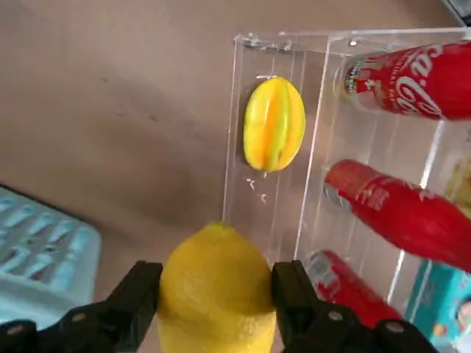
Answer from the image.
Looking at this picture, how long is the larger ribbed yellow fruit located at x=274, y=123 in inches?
About 4.0 inches

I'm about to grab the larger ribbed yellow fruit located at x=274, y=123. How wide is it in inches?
About 2.7 inches

